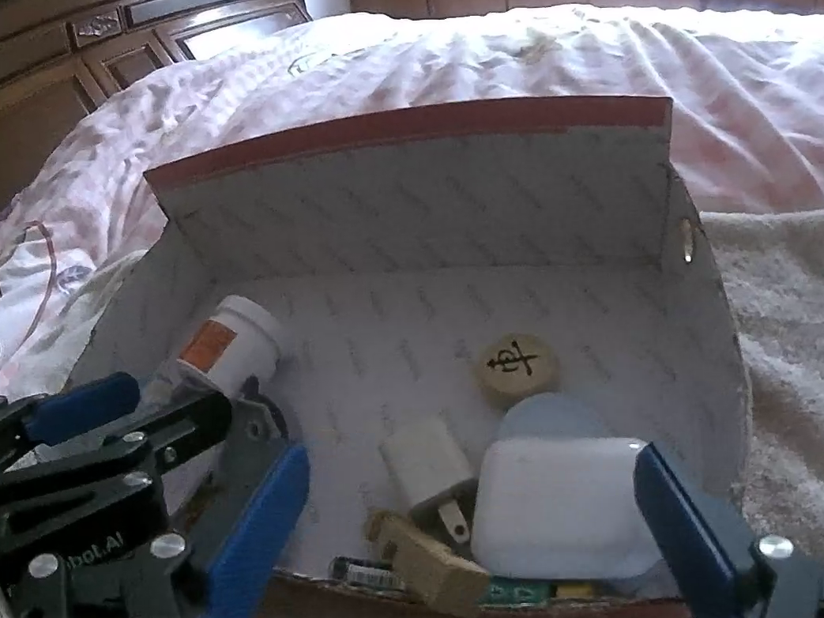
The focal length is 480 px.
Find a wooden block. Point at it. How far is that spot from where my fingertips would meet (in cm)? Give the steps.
Where the fingertips would meet: pixel (472, 449), depth ≈ 12.9 cm
Wooden block: pixel (517, 369), depth ≈ 18.2 cm
Ahead = object depth − fingertip depth = 18.2 − 12.9 = 5.3 cm
Right of the fingertips ≈ 1.8 cm
Down from the fingertips ≈ -1.6 cm
Straight-line distance = √(ahead² + right² + down²) = √(5.3² + 1.8² + (-1.6)²) = 5.8 cm
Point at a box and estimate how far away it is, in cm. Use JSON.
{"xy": [408, 237], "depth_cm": 23.8}
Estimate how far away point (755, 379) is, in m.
0.168
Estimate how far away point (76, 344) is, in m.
0.274
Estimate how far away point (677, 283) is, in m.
0.191
